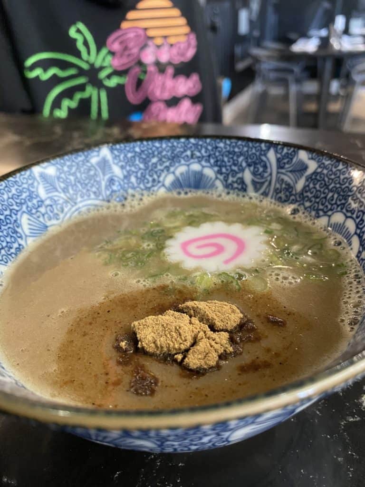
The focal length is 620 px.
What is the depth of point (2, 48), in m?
2.235
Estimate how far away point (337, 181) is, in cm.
151.7
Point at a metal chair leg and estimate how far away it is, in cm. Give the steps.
Pixel: (292, 102)
Opposite edges: (291, 76), (293, 126)
Apparent span = √((293 − 291)² + (126 − 76)²) = 50 px
True span ≈ 37.0 cm
Depth = focal length × true span ÷ apparent span = 620 × 37.0 ÷ 50 = 458.8 cm
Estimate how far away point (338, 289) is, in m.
1.424
